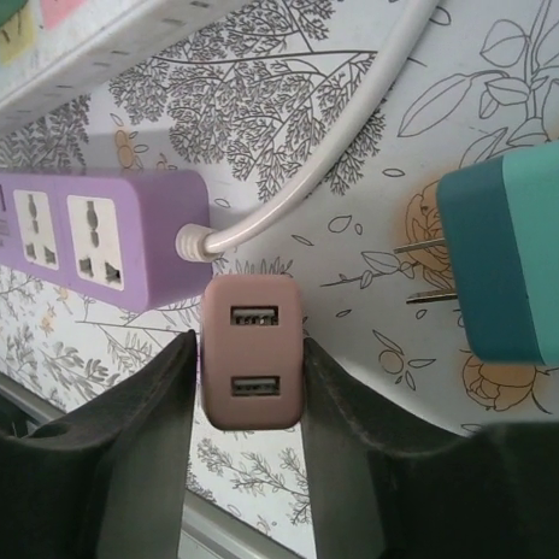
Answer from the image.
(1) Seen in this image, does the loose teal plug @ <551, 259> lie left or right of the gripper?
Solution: right
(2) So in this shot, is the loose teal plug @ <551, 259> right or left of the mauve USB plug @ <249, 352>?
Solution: right
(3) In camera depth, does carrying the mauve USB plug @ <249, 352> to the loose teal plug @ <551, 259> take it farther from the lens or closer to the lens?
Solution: closer
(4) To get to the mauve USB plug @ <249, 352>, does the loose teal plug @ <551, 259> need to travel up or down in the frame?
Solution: down
